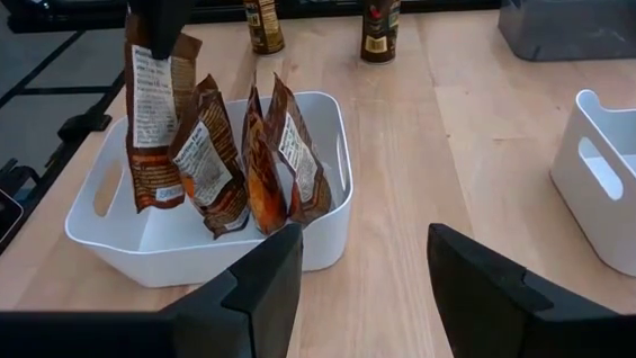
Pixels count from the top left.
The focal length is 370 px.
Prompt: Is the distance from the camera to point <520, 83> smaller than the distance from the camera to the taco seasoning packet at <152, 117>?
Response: Nope.

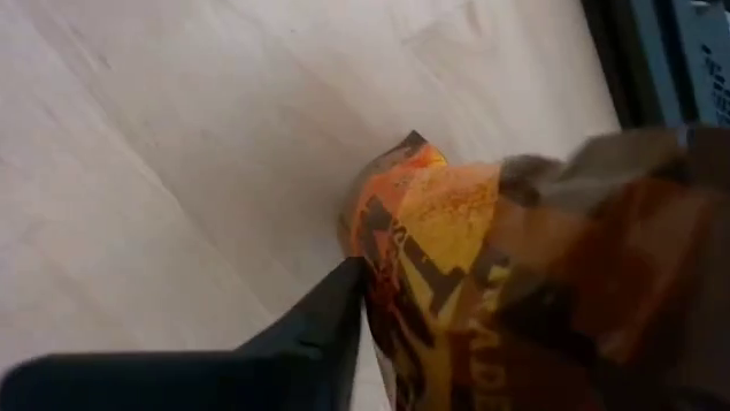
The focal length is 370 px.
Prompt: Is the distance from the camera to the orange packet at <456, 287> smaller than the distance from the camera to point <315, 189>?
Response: Yep.

